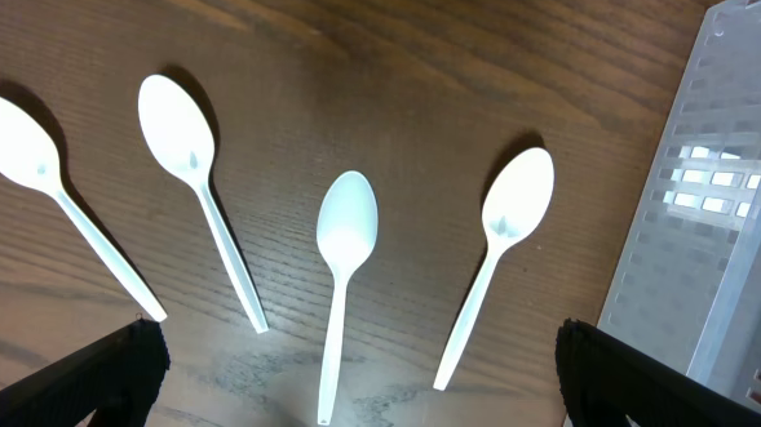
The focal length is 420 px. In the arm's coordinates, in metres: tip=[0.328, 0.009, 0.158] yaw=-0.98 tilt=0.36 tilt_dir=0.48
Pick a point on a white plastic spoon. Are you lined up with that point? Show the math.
White plastic spoon: at (348, 216)
Going straight down, the gripper lands at: (343, 223)
Offset right in the picture ≈ 0.003 m
Offset up in the picture ≈ 0.006 m
Picture right, in the arm's axes = (cos(yaw), sin(yaw)) = (cos(-0.98), sin(-0.98)) = (0.557, -0.830)
Picture up, in the arm's axes = (-sin(yaw), cos(yaw)) = (0.830, 0.557)
Move = offset right * picture right + offset up * picture up = 0.003 * (0.557, -0.830) + 0.006 * (0.830, 0.557) = (0.007, 0.001) m
Goal = tip + move = (0.328, 0.009) + (0.007, 0.001) = (0.335, 0.010) m
Distance to move = sqrt(0.007^2 + 0.001^2) = 0.007 m
Lined up (within 0.02 m)? 0.007 < 0.02, so yes
